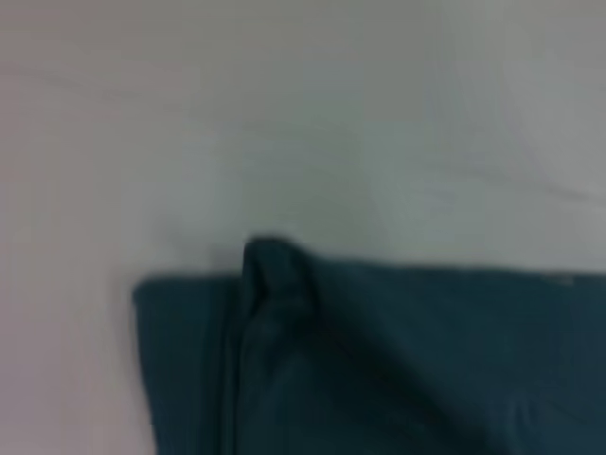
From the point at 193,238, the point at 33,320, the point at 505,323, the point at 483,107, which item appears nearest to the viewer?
the point at 33,320

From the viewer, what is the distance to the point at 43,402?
23.1 cm

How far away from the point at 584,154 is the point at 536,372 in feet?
0.968

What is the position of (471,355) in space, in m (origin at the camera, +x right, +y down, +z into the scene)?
(0.101, 0.073, 0.336)

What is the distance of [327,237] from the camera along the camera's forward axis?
13.52 inches

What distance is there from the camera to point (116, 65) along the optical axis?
1.124ft

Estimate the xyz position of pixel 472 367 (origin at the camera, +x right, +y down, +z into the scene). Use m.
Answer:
(0.100, 0.078, 0.331)

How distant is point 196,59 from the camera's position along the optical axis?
37.9 centimetres

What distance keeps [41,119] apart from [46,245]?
74 mm

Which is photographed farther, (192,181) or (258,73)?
(258,73)

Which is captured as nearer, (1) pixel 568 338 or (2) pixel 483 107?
(1) pixel 568 338

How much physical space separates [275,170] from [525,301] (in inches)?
7.61

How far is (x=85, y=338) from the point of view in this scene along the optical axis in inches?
9.85

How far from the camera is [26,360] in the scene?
0.237 metres

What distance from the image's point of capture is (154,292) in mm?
275

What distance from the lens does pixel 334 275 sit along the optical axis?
328mm

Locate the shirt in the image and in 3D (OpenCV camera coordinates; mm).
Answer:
[379, 360], at (43, 69, 305)

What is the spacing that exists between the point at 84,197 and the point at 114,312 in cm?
6.3
